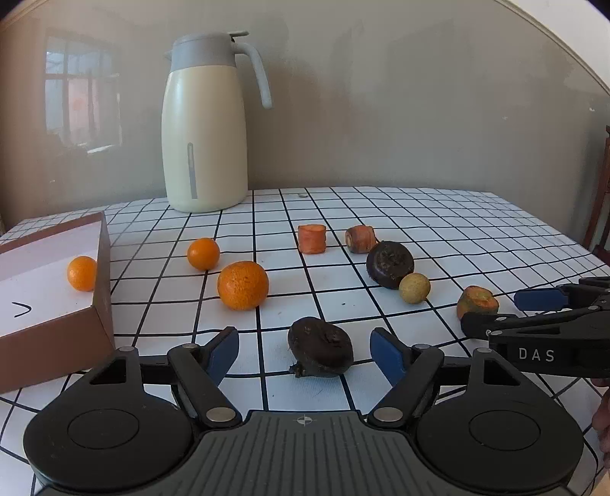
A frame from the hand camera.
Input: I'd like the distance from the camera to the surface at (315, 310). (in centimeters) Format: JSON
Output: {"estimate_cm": 22.0}
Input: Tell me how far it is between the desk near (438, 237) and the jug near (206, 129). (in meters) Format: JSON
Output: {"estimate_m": 0.344}
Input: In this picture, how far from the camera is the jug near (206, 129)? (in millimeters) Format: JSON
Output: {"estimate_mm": 342}
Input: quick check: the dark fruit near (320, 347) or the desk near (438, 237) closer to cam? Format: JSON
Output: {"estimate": "dark fruit"}
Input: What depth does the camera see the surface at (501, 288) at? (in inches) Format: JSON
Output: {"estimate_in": 9.6}
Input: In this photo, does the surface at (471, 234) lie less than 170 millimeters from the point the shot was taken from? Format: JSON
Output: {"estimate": false}
